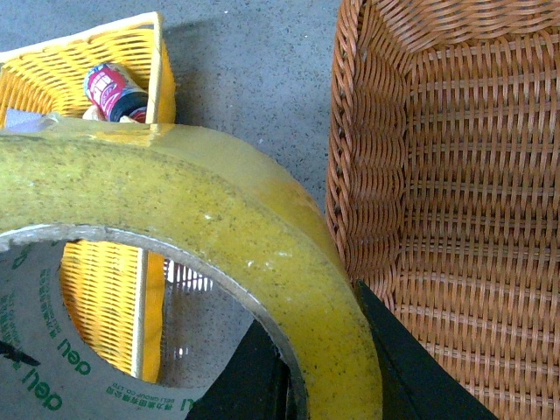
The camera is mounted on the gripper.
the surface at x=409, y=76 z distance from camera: 23.5 cm.
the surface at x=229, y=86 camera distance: 30.8 cm.
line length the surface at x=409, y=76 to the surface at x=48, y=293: 23.7 cm.
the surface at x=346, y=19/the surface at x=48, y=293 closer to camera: The surface at x=48, y=293.
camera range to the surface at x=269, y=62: 29.3 cm.
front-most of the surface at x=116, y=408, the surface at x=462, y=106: The surface at x=116, y=408.
